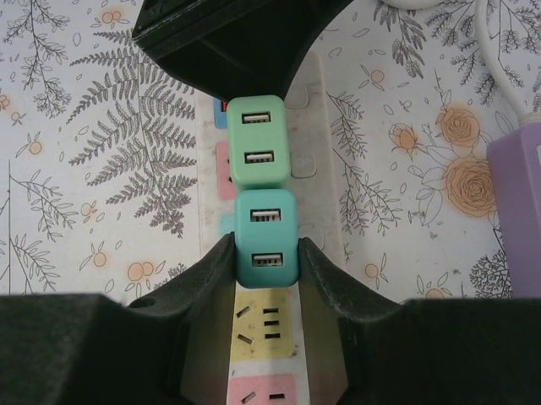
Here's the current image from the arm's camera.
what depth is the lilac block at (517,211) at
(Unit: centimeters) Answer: 19.7 centimeters
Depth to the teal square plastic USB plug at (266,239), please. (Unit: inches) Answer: 5.2 inches
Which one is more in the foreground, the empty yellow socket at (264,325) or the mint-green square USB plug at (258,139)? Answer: the mint-green square USB plug
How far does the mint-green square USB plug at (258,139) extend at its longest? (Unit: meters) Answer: 0.040 meters
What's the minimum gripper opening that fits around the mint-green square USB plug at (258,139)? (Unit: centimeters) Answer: 2.5 centimeters
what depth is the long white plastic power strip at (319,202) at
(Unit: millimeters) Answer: 183 millimeters
